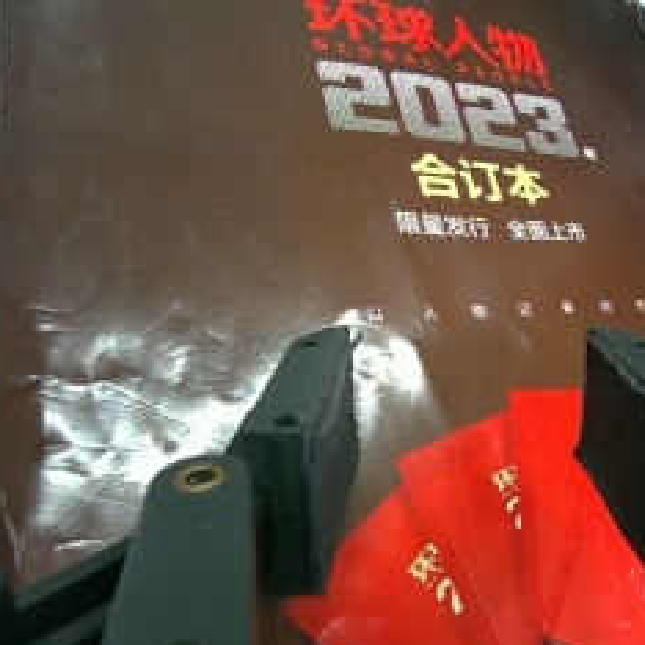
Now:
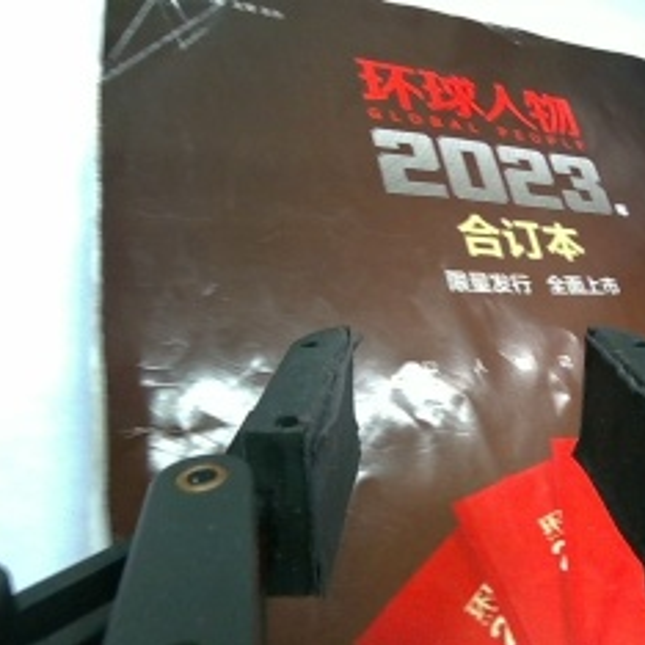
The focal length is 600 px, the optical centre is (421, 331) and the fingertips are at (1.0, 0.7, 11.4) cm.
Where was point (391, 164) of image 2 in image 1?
[336, 98]
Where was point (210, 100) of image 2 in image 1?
[130, 21]
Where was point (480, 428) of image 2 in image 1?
[429, 378]
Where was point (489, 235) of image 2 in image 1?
[444, 176]
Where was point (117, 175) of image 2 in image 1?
[14, 97]
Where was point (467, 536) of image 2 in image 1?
[411, 493]
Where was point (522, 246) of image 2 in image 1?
[481, 188]
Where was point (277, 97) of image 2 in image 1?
[208, 22]
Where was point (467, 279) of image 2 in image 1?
[418, 221]
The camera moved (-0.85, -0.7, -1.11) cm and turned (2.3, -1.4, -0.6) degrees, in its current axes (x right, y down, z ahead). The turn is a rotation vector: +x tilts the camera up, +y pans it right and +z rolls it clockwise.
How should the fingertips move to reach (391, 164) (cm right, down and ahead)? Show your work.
Same point in image 1: (336, 98)
Lens distortion: small
With the camera's turn undone = (336, 98) rotated by (-2.3, 1.4, 0.6) degrees = (354, 125)
Shift in y = 125 − 164 = -39 px
Pixels from centre = 125 − 331 = -206 px
Depth = (focal length × move down − pixels from centre × move ahead) / shift = (600 × (-0.7) − (-206) × (-1.11)) / (-39) = (-420 − 228.66) / (-39) = -648.66 / (-39) = 16.6 cm
Right of the camera = (x − centre x) × depth / focal length = (391 − 421) × 16.6 / 600 = -0.8 cm
Down from the camera = (y − centre y) × depth / focal length = (164 − 331) × 16.6 / 600 = -4.6 cm
Offset = (right, down, depth) − fingertips = (-0.8, -4.6, 16.6) − (1.0, 0.7, 11.4) = (-1.8, -5.3, 5.2) cm
Between the fingers? no
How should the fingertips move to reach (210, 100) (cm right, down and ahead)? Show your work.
Same point in image 1: (130, 21)
Lens distortion: small
With the camera's turn undone = (130, 21) rotated by (-2.3, 1.4, 0.6) degrees = (156, 51)
Shift in x = 156 − 210 = -54 px
Pixels from centre = 156 − 421 = -265 px
Depth = (focal length × move right − pixels from centre × move ahead) / shift = (600 × (-0.85) − (-265) × (-1.11)) / (-54) = (-510 − 294.15) / (-54) = -804.15 / (-54) = 14.9 cm
Right of the camera = (x − centre x) × depth / focal length = (210 − 421) × 14.9 / 600 = -5.2 cm
Down from the camera = (y − centre y) × depth / focal length = (100 − 331) × 14.9 / 600 = -5.7 cm
Offset = (right, down, depth) − fingertips = (-5.2, -5.7, 14.9) − (1.0, 0.7, 11.4) = (-6.2, -6.4, 3.5) cm
Between the fingers? no
